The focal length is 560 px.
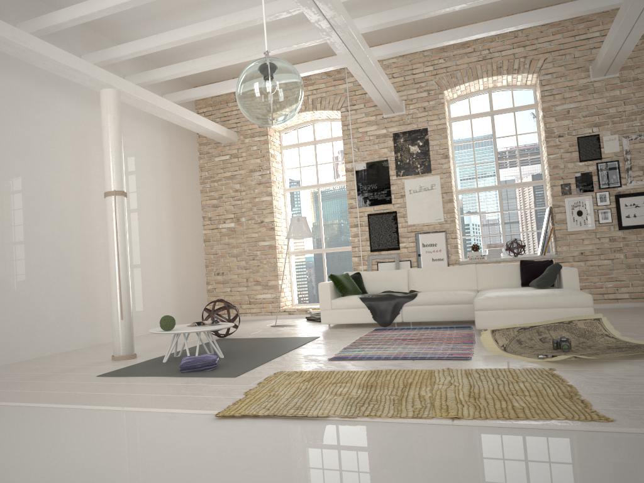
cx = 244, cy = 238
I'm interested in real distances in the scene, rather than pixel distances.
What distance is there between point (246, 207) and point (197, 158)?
1503 millimetres

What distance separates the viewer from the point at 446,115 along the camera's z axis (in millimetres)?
9626

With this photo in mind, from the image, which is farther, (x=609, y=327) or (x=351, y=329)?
(x=351, y=329)

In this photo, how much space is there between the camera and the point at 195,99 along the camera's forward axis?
33.3 feet

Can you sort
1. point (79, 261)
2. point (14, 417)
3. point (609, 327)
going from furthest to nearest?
point (79, 261) → point (609, 327) → point (14, 417)

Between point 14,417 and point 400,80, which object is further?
point 400,80

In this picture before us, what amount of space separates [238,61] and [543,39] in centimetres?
487

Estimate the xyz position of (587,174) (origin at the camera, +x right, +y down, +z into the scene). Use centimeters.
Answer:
(524, -98, 856)

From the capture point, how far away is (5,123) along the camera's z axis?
6.92 m

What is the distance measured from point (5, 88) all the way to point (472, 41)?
7.30 metres

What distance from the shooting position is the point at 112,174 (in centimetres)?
640

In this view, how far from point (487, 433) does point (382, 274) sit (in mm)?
5800

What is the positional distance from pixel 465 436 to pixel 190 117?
7.50m

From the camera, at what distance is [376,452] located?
2637 millimetres

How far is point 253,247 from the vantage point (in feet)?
35.6

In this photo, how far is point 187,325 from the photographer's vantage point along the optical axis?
6.20 metres

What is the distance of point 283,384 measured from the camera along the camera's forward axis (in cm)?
425

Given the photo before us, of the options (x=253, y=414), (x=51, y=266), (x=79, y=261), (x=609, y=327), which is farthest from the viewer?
(x=79, y=261)

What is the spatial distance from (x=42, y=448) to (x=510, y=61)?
29.6 ft

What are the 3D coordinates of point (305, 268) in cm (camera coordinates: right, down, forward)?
(120, 60, 1112)

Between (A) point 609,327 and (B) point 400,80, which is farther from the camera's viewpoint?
(B) point 400,80

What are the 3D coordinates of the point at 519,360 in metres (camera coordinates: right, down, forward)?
(2.25, 1.00, 4.58)

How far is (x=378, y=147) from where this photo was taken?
32.5ft
